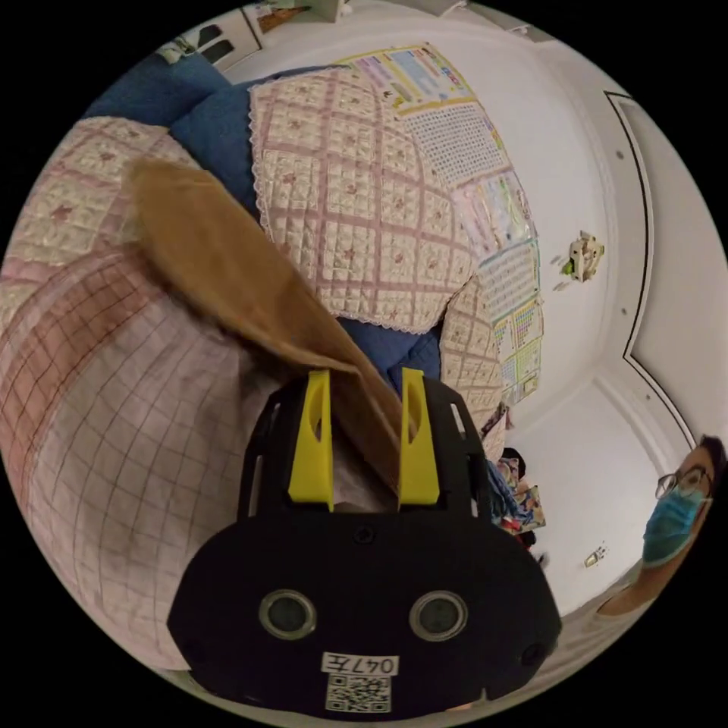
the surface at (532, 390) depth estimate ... 9.5 feet
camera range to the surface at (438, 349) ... 4.1 feet
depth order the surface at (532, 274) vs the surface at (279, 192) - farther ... the surface at (532, 274)
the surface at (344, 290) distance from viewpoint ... 2.6 feet
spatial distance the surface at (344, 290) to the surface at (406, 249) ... 1.1 feet
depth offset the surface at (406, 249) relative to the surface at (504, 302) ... -3.3 feet
